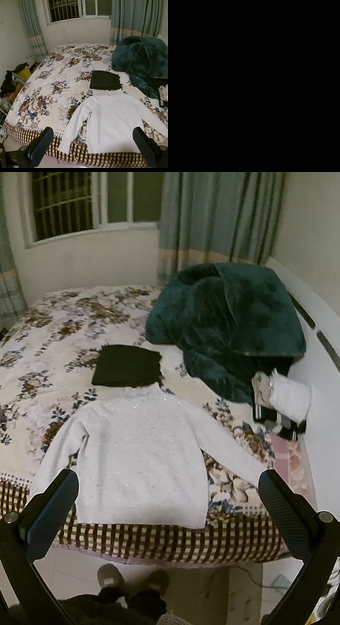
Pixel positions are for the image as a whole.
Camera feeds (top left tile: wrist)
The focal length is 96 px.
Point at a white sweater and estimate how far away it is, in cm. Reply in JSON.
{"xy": [112, 122], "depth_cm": 65.9}
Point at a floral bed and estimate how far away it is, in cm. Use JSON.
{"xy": [53, 80], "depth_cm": 92.9}
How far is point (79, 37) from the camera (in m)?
1.526
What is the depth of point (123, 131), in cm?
61.7
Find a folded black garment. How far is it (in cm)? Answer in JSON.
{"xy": [105, 81], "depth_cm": 90.5}
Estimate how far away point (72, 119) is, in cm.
66.7
